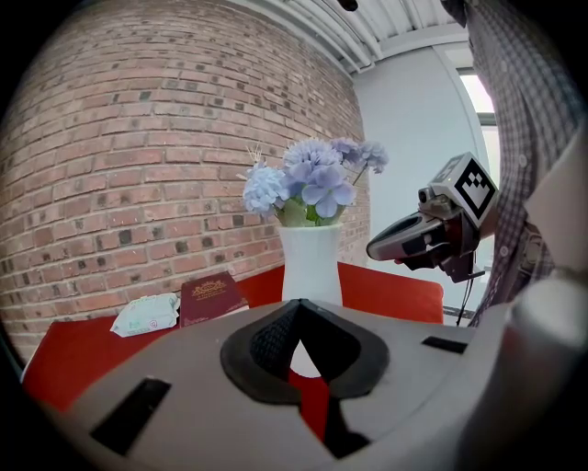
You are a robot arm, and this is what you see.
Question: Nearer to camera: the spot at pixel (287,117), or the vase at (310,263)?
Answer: The vase at (310,263) is closer.

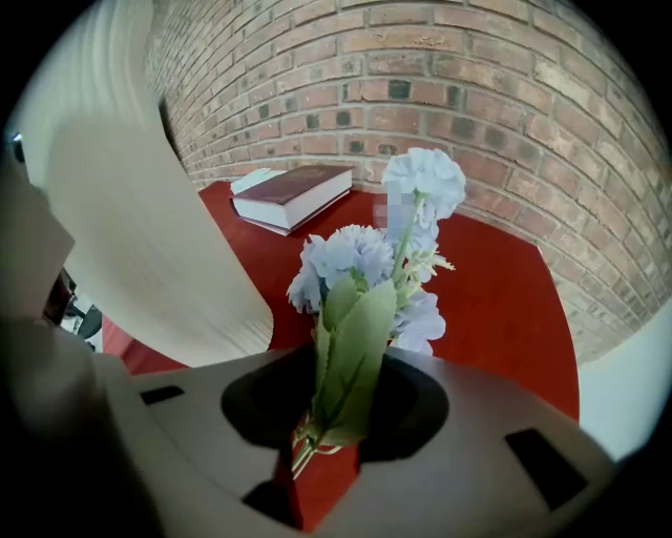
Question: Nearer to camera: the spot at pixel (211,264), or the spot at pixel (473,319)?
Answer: The spot at pixel (211,264) is closer.

